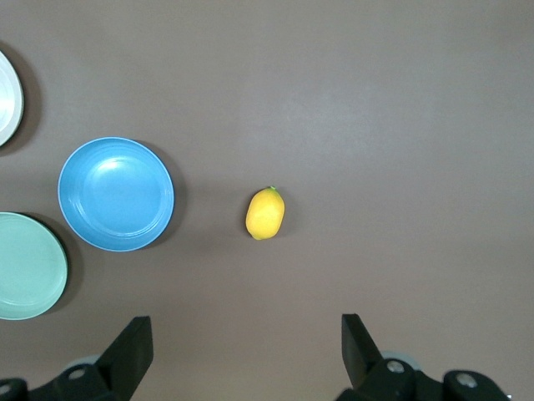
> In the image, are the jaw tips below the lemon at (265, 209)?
Yes
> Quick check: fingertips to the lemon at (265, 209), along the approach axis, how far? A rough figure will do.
Approx. 37 centimeters
